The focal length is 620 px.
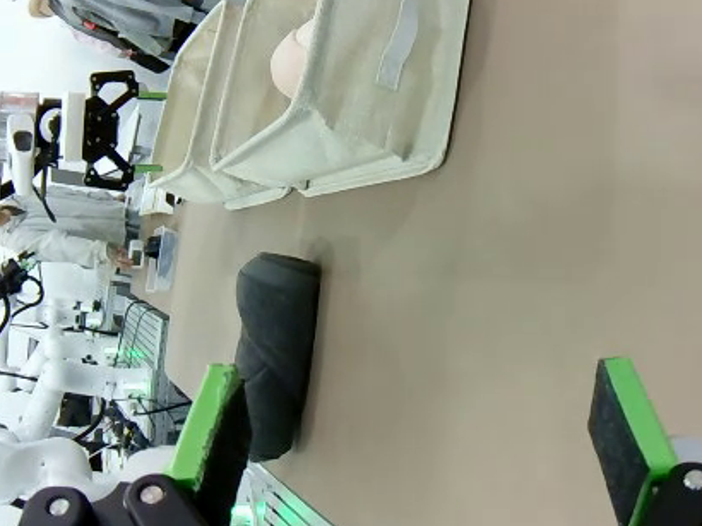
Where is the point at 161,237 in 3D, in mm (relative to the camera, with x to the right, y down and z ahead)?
(-745, -93, 2369)

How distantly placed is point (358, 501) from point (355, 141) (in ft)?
0.990

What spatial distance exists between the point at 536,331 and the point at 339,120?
0.200 m

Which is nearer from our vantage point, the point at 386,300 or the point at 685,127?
the point at 685,127

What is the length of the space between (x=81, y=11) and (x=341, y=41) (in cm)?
261.7

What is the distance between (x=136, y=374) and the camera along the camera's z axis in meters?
2.128

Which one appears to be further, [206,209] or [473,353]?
[206,209]

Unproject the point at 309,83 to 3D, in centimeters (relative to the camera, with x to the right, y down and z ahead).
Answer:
(-3.0, -12.3, 41.5)

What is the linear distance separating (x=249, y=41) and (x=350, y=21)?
285mm

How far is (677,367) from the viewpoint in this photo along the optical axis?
0.901ft

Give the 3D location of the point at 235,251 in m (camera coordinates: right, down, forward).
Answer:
(-0.172, -0.017, 0.916)

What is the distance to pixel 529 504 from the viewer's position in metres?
0.346

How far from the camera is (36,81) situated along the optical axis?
4908 millimetres

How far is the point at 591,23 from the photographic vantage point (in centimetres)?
35.7

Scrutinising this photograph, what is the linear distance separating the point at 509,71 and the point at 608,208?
14.7 cm

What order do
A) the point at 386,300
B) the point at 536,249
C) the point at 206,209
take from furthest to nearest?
the point at 206,209
the point at 386,300
the point at 536,249

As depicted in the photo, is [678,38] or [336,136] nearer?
[678,38]

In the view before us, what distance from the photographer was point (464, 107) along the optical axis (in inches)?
18.27

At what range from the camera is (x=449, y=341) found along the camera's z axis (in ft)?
1.439

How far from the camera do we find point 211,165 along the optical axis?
2.119 feet

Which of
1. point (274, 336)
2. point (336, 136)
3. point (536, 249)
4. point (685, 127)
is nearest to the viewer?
point (685, 127)

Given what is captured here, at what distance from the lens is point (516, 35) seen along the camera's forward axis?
0.422 metres

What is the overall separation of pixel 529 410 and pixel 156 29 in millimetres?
2681
